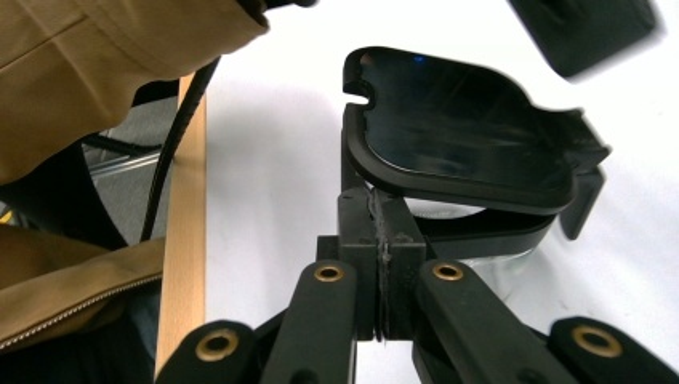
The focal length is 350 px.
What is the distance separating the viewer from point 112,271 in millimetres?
244

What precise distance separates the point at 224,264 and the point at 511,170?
0.167 m

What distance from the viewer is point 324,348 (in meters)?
0.052

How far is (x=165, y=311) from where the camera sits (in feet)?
0.651

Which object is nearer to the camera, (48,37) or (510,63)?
(48,37)

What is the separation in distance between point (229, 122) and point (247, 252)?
130 millimetres

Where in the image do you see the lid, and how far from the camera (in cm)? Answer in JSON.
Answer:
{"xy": [457, 127], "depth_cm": 12.0}

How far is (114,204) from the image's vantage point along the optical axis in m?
1.134

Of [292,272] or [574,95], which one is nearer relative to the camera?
[292,272]

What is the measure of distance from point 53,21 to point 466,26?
0.332 metres

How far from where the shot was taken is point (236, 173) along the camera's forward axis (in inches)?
10.09

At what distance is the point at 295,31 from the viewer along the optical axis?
0.381m

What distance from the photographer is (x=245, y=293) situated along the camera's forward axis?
0.197 m

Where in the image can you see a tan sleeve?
[96,72]

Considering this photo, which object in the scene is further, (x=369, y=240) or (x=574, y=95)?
(x=574, y=95)

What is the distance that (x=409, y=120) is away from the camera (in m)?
0.116

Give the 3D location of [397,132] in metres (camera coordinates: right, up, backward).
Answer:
(0.018, 0.018, -0.104)

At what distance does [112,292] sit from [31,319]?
0.042m

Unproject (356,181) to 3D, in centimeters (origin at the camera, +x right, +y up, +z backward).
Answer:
(0.6, 0.3, -11.1)
